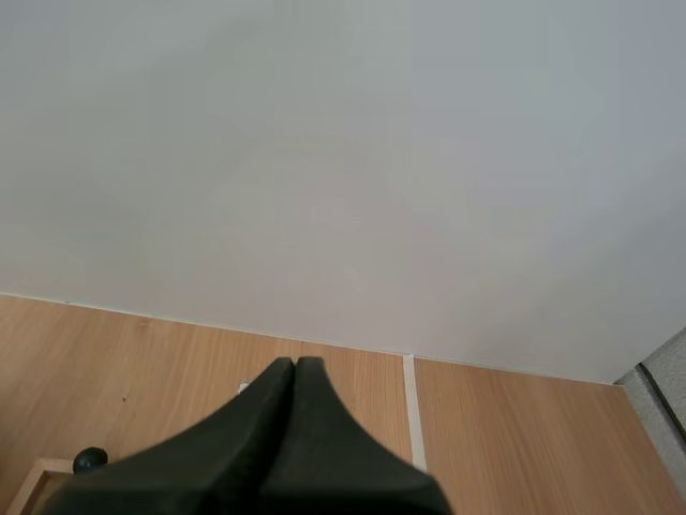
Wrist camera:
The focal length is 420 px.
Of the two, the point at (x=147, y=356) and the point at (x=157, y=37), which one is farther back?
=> the point at (x=147, y=356)
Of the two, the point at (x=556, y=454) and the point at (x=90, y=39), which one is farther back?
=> the point at (x=556, y=454)
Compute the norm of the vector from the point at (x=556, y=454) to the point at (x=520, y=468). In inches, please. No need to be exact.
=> approx. 2 inches
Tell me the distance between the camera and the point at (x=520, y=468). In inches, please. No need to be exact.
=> approx. 15 inches
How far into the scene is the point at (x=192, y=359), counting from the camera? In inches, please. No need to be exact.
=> approx. 16 inches
